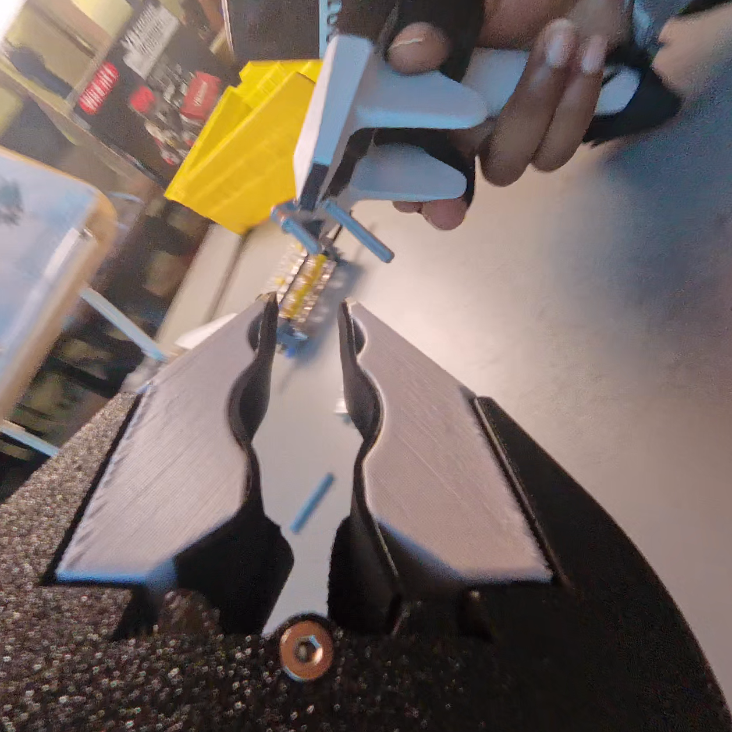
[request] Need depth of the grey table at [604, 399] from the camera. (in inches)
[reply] 7.5 in
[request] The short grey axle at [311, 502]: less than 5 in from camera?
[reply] nope
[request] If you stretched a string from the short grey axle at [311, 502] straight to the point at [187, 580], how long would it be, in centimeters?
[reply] 20.8 cm
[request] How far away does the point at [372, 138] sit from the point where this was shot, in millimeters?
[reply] 201 mm
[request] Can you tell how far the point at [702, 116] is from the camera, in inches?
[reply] 8.6 in
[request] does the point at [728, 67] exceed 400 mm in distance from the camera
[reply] nope
